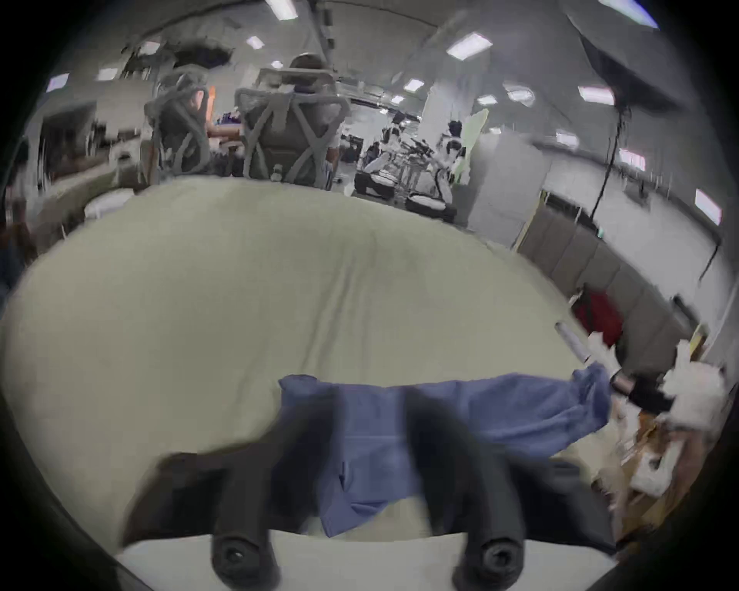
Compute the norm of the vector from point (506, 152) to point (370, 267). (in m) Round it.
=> 3.20 m
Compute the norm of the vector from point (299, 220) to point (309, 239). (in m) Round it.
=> 0.12 m
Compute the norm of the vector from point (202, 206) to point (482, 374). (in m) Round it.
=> 0.77 m
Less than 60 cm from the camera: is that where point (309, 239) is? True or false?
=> true
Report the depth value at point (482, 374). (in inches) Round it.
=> 11 in
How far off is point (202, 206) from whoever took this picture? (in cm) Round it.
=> 47 cm
